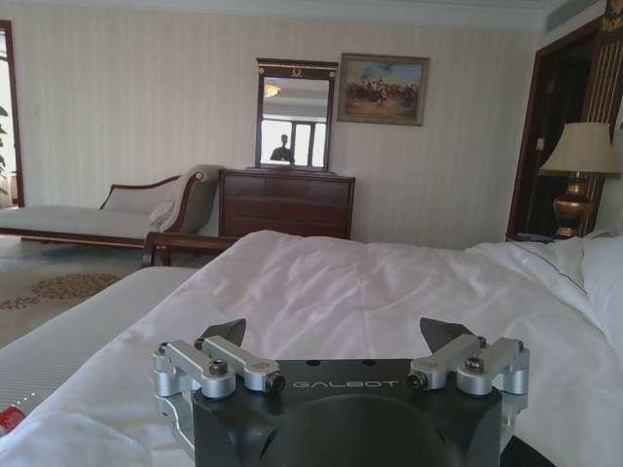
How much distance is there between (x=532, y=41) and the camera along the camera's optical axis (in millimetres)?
3396

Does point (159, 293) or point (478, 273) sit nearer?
point (478, 273)

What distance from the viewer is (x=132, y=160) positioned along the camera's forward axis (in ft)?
12.163

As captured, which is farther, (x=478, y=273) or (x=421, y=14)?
(x=421, y=14)

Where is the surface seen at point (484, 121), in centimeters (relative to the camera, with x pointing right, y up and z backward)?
(158.3, 109.0, -353.9)

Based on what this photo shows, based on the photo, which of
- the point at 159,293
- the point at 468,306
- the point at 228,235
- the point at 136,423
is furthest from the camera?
the point at 228,235

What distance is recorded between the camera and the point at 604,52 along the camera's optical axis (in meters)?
2.496

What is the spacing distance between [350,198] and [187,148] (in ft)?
5.476

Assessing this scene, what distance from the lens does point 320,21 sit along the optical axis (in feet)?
11.242

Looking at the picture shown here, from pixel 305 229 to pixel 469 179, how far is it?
65.47 inches

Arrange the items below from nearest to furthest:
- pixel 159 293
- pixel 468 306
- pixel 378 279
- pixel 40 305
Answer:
pixel 468 306 < pixel 378 279 < pixel 159 293 < pixel 40 305

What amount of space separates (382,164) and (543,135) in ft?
4.627

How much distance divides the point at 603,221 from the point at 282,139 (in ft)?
8.435

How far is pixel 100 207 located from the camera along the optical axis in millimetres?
3764

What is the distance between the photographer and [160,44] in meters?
3.503

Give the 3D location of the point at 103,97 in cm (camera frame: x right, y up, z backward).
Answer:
(-198.2, 133.5, -360.5)

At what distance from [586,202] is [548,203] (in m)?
1.110

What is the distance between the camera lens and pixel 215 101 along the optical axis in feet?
11.766

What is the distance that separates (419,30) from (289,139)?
1.507m

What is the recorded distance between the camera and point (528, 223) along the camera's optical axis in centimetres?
348.0

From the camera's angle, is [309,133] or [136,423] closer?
[136,423]

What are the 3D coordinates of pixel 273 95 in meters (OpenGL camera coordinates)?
(-0.369, 1.314, -3.522)

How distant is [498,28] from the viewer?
133.43 inches
